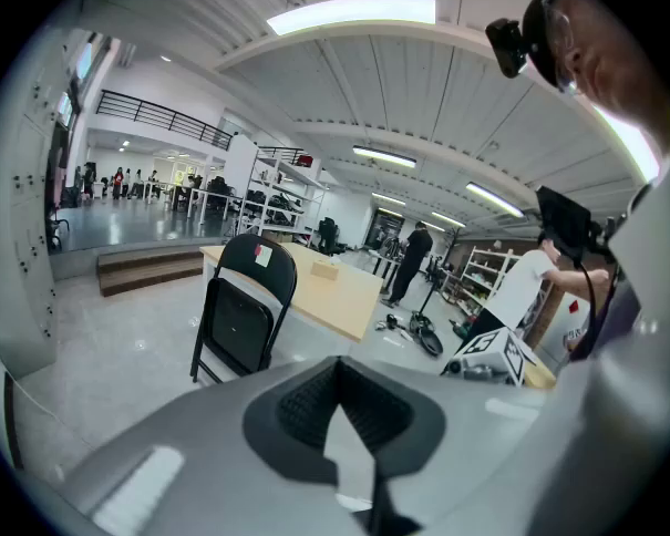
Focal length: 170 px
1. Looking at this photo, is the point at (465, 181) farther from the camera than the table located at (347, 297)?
yes
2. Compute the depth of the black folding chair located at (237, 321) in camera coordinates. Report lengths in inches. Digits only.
26.4
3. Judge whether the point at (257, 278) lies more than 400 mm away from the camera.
yes
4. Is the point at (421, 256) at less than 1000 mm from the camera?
no
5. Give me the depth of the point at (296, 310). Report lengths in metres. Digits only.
0.630
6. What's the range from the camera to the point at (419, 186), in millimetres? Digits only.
4068
